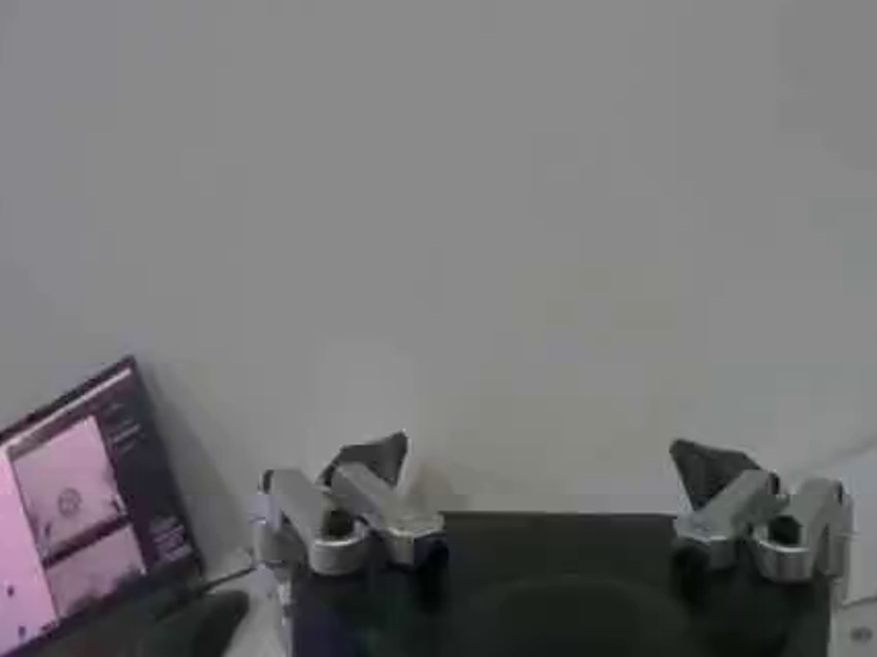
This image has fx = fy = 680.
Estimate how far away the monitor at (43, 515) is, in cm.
81.2
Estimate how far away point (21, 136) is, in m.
0.757
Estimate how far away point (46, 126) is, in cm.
75.0
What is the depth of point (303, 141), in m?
0.704
